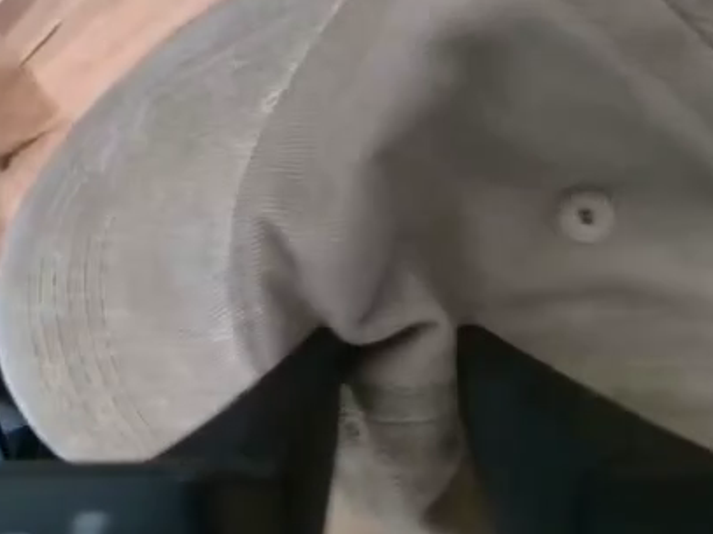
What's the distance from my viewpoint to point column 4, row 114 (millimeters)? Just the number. 154
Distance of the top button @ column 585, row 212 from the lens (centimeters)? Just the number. 12.0
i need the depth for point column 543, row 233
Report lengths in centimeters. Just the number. 12.3
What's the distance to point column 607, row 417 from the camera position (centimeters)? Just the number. 6.9
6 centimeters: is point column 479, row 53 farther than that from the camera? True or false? True.
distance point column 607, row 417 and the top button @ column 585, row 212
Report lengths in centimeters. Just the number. 6.2
